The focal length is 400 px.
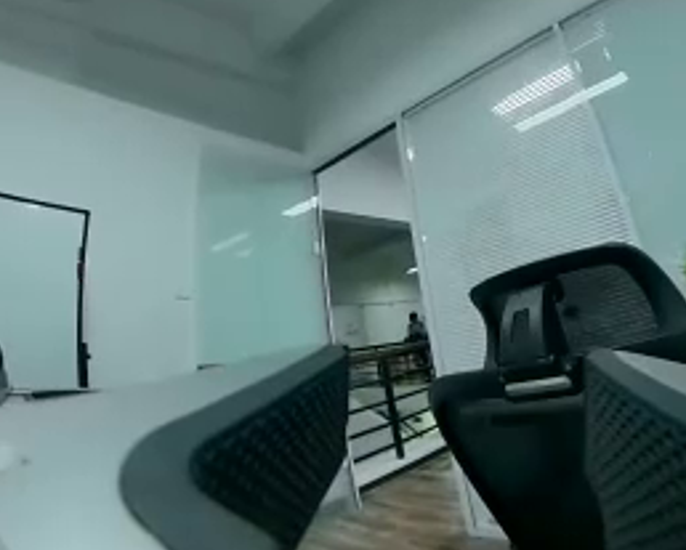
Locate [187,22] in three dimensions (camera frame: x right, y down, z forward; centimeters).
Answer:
(-123.2, -172.3, 258.1)

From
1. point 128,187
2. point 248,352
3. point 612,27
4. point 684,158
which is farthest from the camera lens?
point 248,352

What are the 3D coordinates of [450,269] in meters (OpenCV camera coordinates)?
(0.535, -0.015, 2.007)

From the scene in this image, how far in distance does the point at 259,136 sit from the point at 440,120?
1403 millimetres

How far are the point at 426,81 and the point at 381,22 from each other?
734 mm

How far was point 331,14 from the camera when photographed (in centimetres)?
274.6

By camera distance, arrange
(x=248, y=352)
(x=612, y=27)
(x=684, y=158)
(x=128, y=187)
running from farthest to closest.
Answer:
(x=248, y=352) > (x=128, y=187) > (x=612, y=27) > (x=684, y=158)

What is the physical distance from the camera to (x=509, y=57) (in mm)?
1685

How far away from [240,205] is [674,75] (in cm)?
247.9

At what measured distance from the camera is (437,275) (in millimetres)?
2076

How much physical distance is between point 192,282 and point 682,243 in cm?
240.1

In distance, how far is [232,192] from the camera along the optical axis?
2576 millimetres

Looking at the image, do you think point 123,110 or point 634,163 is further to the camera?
point 123,110

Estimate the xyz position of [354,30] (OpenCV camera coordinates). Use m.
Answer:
(0.009, -1.788, 2.653)

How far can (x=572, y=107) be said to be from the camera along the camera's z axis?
4.743 feet

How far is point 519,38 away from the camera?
1.599 meters

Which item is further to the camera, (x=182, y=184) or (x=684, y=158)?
(x=182, y=184)

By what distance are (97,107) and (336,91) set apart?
1578 mm

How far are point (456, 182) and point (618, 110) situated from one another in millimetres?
894

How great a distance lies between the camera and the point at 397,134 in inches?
89.99

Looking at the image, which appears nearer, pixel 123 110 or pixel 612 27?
pixel 612 27

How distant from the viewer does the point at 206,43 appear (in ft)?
8.726

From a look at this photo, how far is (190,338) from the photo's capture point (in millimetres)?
2316
